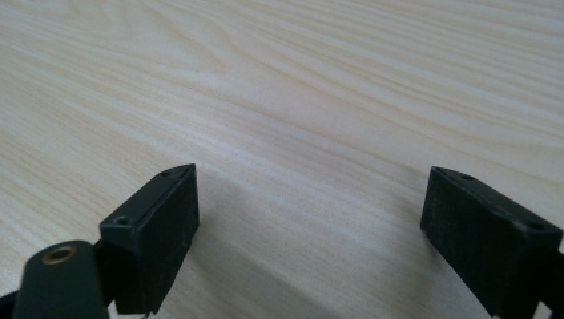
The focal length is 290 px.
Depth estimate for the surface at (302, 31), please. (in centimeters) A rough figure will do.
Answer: 15 cm.
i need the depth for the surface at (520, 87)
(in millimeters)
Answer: 136 mm.
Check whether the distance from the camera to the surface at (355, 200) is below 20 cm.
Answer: Yes.
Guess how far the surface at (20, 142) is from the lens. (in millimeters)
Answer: 120 mm.
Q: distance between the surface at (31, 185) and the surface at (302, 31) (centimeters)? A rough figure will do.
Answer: 14 cm.
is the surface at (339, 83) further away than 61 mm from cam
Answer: Yes.
